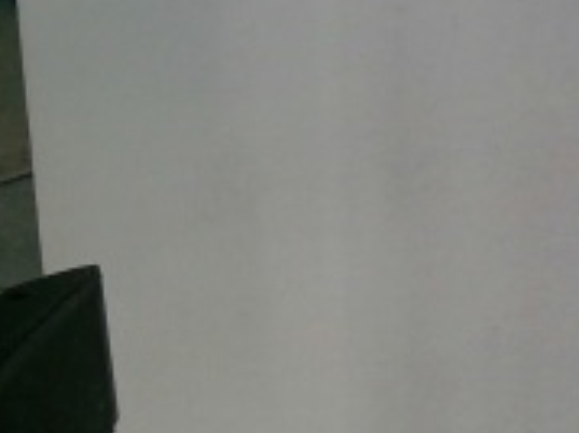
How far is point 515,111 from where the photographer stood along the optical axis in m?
0.25

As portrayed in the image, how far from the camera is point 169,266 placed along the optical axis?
26.5 cm

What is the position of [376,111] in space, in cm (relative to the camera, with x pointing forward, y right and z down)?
(25.8, 3.3, -3.8)

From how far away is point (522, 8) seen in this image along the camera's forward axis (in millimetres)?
252

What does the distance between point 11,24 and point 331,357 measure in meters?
0.28

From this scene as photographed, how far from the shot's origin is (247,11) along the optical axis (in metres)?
0.26

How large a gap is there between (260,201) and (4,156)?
0.17 meters

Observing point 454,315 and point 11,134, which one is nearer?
point 454,315

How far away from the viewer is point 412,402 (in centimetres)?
25.8

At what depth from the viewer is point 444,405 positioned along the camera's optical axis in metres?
0.26

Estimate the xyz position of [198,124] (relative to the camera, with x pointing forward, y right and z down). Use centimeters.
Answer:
(26.4, -3.2, -3.3)

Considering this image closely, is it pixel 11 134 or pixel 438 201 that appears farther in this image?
pixel 11 134

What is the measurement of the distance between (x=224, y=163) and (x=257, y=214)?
0.87 inches

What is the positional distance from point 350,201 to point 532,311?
79mm

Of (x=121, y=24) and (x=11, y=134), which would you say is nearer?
(x=121, y=24)

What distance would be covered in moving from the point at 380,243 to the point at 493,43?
8.4cm

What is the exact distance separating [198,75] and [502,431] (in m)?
0.17

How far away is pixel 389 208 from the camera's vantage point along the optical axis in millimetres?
258

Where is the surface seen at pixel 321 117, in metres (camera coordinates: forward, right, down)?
(0.260, 0.013, -0.036)

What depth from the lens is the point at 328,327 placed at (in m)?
0.26

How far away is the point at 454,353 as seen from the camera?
25.6 centimetres
